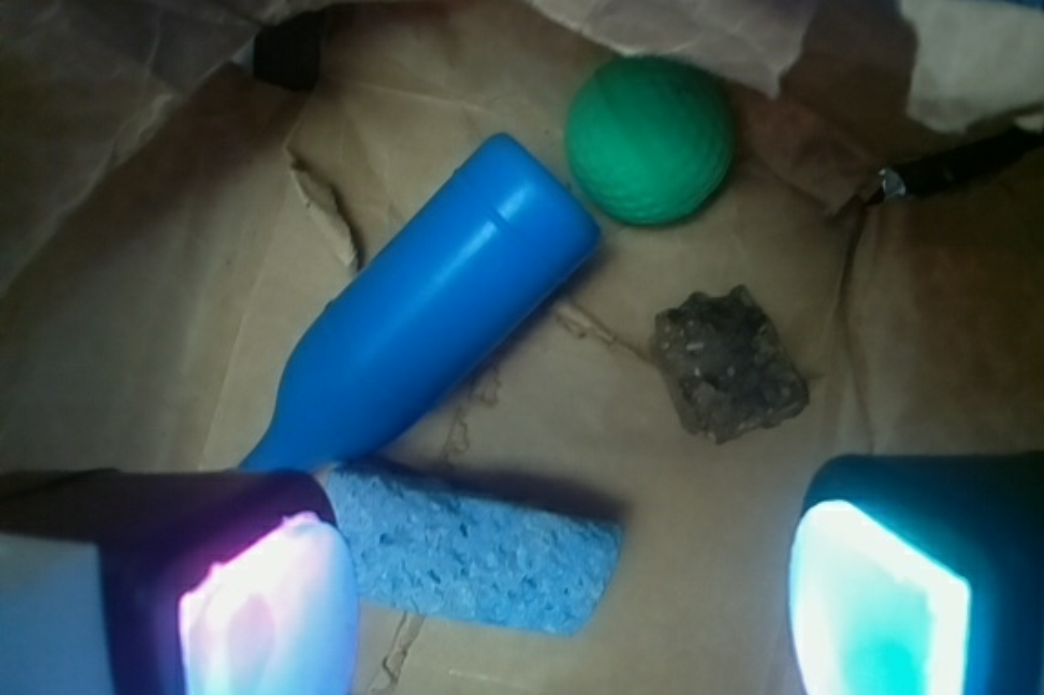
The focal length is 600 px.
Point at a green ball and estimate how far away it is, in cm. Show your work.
Pixel: (650, 123)
Edges: (566, 141), (732, 141)
Size in pixels = 732 - 566 = 166 px
Physical size ≈ 3.8 cm
Distance = focal length · physical size / size in pixels = 600 · 3.8 / 166 = 13.7 cm
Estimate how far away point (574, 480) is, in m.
0.148
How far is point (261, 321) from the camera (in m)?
0.153
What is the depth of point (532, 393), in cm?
15.1
